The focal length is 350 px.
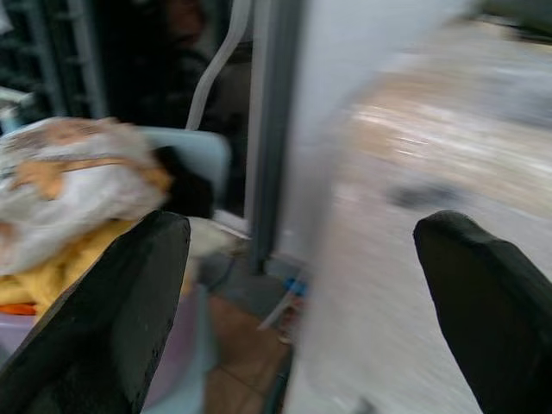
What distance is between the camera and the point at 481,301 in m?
0.07

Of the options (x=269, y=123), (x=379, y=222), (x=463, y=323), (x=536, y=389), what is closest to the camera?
(x=536, y=389)

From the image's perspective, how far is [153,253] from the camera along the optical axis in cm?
7.3

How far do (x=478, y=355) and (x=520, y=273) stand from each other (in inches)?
0.83

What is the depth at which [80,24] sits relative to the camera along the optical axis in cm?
106.1

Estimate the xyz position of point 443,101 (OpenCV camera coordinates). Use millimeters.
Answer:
(112, -67, 233)

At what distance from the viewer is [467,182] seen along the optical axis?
0.23m

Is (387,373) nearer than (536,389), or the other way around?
(536,389)

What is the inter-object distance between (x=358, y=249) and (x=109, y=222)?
0.852 feet

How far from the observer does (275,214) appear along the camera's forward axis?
106.1 cm

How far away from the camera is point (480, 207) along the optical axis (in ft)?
0.77

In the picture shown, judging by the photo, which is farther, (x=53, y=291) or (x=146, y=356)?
(x=53, y=291)

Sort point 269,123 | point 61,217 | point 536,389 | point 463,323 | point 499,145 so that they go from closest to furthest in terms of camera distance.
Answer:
point 536,389
point 463,323
point 499,145
point 61,217
point 269,123

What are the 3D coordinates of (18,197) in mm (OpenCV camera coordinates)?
(-262, -4, 355)

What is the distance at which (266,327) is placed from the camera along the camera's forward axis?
103.4 centimetres

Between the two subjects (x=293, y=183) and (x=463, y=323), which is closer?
(x=463, y=323)

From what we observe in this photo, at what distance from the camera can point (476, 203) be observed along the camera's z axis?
0.23 meters

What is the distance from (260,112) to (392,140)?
2.304 feet

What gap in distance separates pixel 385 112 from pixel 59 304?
0.23 m

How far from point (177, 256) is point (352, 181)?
0.21 m

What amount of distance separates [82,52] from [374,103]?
1.18 m

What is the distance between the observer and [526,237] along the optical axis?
226 mm

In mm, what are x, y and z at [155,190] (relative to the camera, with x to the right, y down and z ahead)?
(-147, -15, 427)
